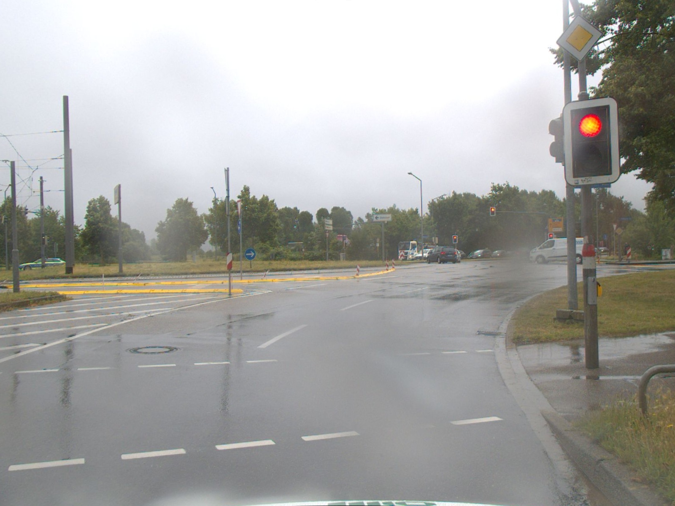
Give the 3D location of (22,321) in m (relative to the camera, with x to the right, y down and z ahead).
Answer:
(-6.25, 1.29, 13.62)

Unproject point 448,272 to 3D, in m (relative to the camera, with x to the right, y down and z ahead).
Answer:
(5.40, 0.92, 33.19)

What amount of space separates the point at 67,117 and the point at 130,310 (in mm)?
21711

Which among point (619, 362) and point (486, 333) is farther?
point (486, 333)

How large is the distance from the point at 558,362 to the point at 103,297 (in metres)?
14.5

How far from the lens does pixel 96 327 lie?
12.9 m

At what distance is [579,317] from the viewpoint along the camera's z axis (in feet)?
40.2

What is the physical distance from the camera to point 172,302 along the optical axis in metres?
18.1

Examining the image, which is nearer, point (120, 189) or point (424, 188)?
point (120, 189)

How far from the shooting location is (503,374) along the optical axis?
8.48m

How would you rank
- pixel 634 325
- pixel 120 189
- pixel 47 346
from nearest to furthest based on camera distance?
pixel 47 346
pixel 634 325
pixel 120 189

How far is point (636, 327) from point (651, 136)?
5789 millimetres

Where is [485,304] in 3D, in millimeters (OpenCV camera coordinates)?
(3750, 1243, 17220)

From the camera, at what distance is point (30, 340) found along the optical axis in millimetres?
10839

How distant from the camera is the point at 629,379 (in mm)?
7655

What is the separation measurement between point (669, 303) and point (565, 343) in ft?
23.0

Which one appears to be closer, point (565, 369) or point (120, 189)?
point (565, 369)

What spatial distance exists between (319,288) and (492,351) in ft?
43.6

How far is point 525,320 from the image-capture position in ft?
41.7

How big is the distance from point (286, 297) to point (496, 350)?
10.4 meters

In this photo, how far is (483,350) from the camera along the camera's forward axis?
1023 cm

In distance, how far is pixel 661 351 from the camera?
364 inches

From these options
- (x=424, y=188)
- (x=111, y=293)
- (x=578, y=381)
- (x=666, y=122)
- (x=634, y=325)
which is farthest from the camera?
(x=424, y=188)
